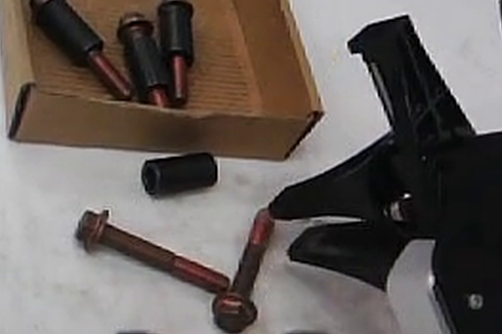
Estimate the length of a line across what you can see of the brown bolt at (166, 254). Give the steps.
Physical size ≈ 7.1 cm
Endpoints: (78, 223), (226, 275)
Size in pixels = √((226 − 78)² + (275 − 223)²) = 157 px
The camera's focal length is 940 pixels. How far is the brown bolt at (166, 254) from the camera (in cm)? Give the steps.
Distance = focal length × physical size ÷ size in pixels = 940 × 7.1 ÷ 157 = 42.5 cm
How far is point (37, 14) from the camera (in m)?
0.480
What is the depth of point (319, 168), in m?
0.502
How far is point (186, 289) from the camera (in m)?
0.422
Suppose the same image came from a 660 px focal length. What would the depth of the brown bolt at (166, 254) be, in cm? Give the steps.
Distance = focal length × physical size ÷ size in pixels = 660 × 7.1 ÷ 157 = 29.8 cm
